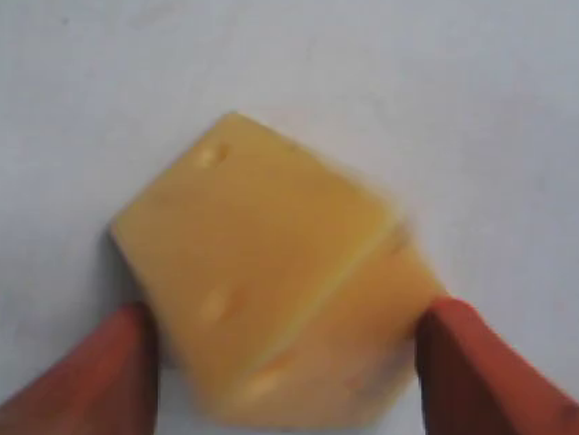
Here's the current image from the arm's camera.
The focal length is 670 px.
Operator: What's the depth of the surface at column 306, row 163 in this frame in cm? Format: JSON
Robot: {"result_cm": 11.2}
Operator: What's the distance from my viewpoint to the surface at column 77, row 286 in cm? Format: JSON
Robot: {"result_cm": 13.9}
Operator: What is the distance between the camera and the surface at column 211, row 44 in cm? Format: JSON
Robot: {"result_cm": 13.1}
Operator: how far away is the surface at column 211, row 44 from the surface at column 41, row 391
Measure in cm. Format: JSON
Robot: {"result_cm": 7.2}
